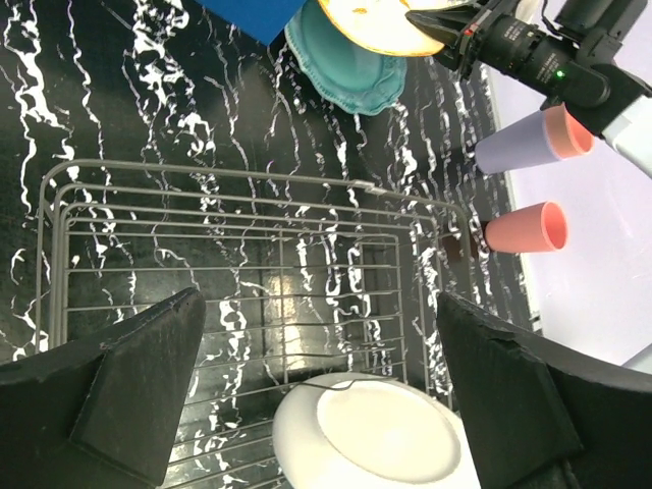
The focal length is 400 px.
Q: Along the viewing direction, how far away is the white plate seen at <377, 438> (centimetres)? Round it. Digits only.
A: 34
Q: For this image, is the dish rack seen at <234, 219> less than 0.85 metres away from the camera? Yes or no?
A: yes
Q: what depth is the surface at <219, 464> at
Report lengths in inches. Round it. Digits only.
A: 15
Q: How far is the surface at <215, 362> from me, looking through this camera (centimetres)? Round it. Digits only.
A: 39
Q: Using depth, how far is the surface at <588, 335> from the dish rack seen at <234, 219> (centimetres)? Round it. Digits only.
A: 71
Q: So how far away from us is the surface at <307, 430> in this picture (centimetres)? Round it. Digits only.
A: 33
